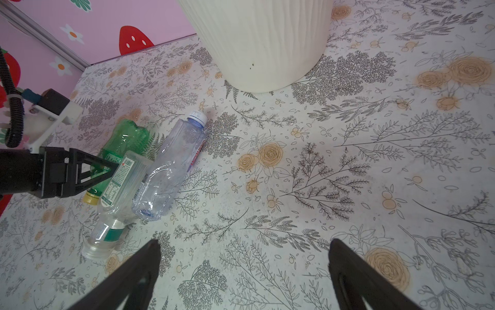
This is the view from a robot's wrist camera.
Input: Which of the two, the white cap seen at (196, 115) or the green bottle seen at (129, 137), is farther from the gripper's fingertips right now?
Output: the green bottle
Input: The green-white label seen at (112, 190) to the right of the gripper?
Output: no
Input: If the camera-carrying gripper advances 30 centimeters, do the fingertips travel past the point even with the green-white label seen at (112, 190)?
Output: yes
